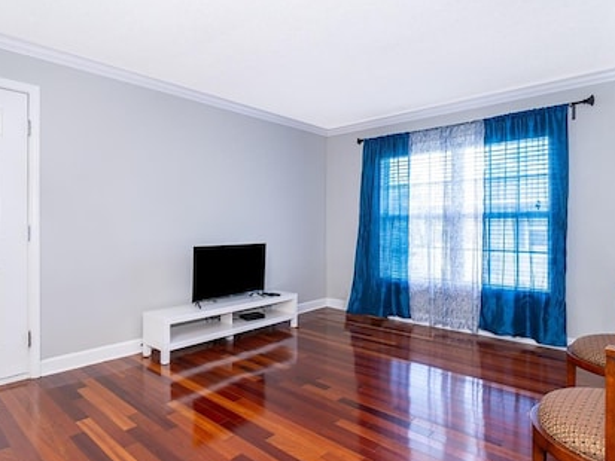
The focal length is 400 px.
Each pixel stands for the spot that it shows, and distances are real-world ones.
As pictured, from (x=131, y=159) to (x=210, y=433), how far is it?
2.41m

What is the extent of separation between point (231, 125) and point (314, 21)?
2.04 meters

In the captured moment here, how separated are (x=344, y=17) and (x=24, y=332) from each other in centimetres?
318

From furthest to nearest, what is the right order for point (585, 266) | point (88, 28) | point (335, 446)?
point (585, 266), point (88, 28), point (335, 446)

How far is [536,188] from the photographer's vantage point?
3948 mm

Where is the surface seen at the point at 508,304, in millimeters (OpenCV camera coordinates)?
(2004, 738, 4143)

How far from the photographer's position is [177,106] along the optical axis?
389 centimetres

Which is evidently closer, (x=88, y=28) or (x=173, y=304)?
(x=88, y=28)

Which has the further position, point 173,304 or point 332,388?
point 173,304

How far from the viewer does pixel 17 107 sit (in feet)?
9.51

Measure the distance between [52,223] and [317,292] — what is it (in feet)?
11.3

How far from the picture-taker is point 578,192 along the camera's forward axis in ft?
12.5

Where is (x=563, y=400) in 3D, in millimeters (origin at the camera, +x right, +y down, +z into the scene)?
(1064, 711, 1735)

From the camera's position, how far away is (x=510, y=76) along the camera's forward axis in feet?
12.0

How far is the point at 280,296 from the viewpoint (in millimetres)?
4517

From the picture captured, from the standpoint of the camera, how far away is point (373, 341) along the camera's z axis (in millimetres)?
4101

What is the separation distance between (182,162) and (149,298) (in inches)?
52.6

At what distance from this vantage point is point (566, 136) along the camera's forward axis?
150 inches

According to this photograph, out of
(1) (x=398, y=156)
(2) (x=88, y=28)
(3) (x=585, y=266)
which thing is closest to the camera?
(2) (x=88, y=28)

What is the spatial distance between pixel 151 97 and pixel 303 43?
161 cm

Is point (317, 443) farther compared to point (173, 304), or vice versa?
point (173, 304)

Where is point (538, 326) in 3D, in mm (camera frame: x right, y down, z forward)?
(2196, 918, 3964)

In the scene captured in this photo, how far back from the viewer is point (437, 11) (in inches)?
97.3
